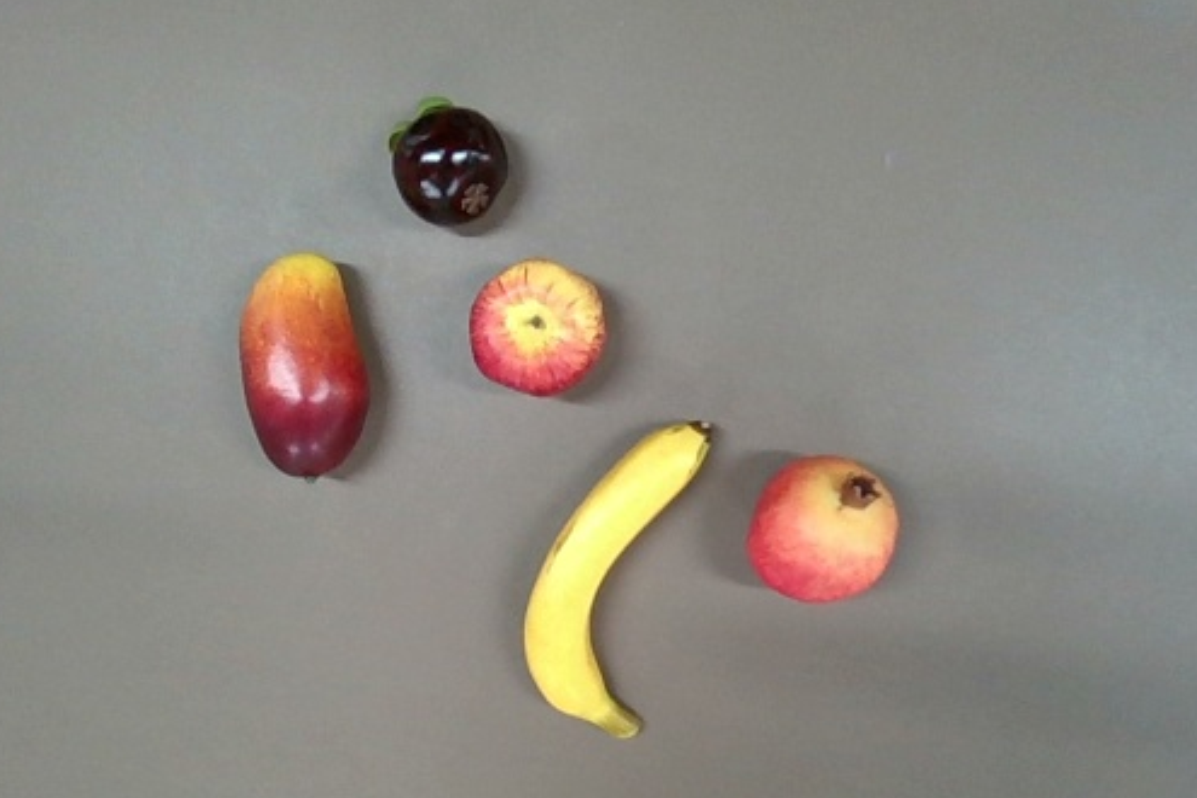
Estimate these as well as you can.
For my lab report, what is the width of the red-and-yellow apple @ (x=540, y=322)?
Answer:
69 mm
